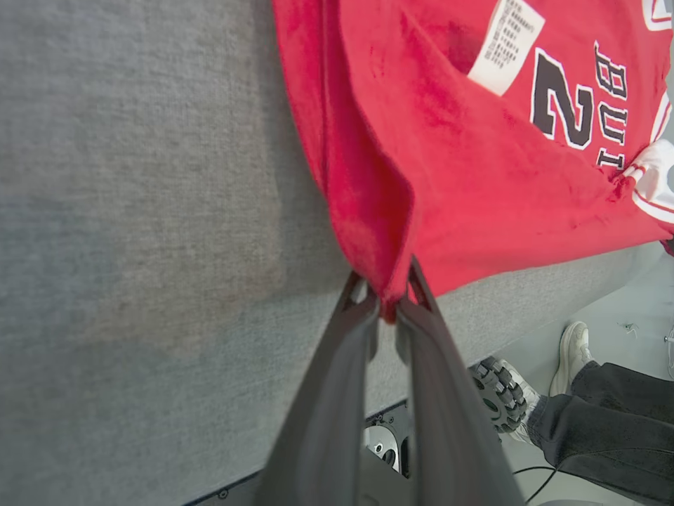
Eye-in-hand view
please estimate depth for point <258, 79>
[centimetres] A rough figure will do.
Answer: 10
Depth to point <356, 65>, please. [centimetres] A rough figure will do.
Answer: 10
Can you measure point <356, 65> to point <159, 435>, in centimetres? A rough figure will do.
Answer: 12
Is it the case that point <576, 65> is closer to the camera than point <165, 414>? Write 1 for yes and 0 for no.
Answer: 0
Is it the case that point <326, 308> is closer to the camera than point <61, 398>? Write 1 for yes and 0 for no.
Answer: 0
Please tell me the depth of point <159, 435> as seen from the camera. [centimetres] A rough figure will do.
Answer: 11
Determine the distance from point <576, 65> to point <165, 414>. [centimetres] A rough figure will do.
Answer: 27
